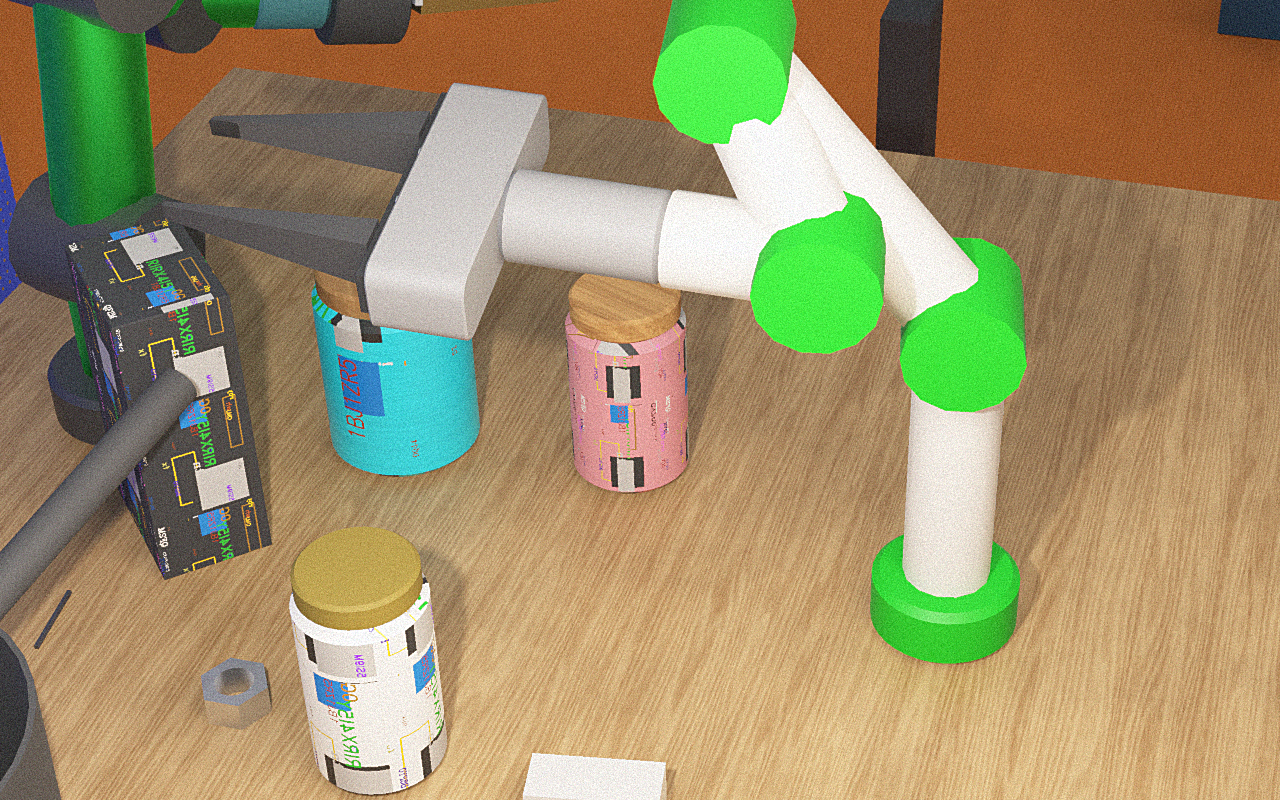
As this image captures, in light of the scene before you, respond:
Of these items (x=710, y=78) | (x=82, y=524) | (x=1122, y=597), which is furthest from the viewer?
(x=1122, y=597)

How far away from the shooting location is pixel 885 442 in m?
1.28

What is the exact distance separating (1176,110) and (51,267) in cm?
234.4

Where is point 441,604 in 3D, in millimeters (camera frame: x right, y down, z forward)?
(-107, 110, 1172)

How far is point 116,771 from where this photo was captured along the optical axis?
107.9 centimetres

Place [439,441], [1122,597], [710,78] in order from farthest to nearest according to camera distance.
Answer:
1. [439,441]
2. [1122,597]
3. [710,78]

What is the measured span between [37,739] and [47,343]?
48.7 cm

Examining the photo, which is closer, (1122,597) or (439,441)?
(1122,597)

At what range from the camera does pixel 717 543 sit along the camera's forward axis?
120.6 centimetres

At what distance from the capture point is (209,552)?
119.9 cm

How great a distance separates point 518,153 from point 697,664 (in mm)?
292

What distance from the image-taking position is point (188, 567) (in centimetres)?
119.7

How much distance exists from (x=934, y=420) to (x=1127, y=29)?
2.58m

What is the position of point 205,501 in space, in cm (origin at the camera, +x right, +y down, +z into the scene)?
(-23.6, 5.5, 117.9)

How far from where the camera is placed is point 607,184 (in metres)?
0.99

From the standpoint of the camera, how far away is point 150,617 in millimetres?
1171

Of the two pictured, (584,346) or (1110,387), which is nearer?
(584,346)

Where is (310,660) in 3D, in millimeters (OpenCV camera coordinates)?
(-154, 122, 1013)

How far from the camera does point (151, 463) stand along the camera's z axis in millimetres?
1150

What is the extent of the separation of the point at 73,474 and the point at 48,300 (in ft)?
1.30

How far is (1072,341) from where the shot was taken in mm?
1353

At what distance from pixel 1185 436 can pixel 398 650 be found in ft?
1.69

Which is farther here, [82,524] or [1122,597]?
[1122,597]
